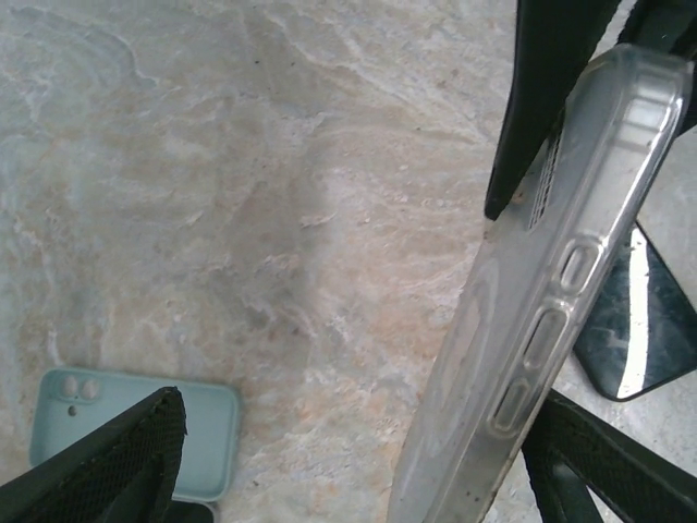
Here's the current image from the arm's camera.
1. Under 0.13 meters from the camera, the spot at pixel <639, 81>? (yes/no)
yes
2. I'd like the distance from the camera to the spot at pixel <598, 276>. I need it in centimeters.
7.0 centimeters
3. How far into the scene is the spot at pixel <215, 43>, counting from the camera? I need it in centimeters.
34.1 centimeters
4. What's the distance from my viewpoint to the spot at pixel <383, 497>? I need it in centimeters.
27.2 centimeters
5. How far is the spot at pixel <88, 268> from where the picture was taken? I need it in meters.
0.324 meters
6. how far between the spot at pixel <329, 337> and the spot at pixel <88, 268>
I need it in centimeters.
19.4 centimeters
